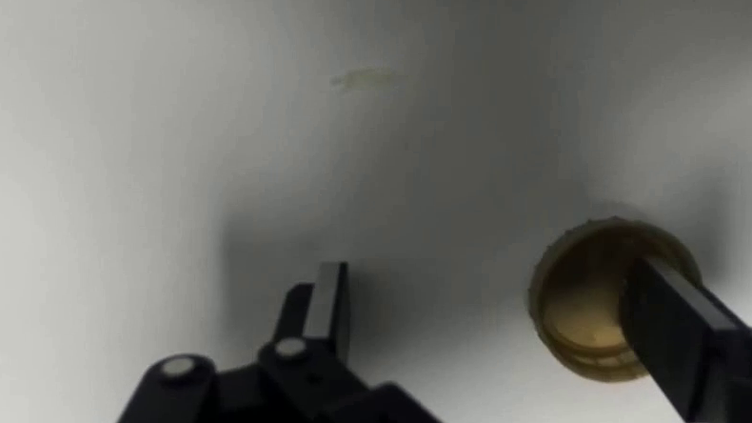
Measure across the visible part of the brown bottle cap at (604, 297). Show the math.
Real size ≈ 4.1 cm
Edges: (562, 364), (651, 224)
Apparent size = √((651 - 562)² + (364 - 224)²) = 166 px
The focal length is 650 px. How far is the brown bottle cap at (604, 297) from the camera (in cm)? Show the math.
Depth = focal length × real size / apparent size = 650 × 4.1 / 166 = 16.1 cm
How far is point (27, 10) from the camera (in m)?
0.146
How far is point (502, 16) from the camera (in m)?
0.151
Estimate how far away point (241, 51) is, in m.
0.149
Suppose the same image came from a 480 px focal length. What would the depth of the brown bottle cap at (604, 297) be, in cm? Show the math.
Depth = focal length × real size / apparent size = 480 × 4.1 / 166 = 11.9 cm
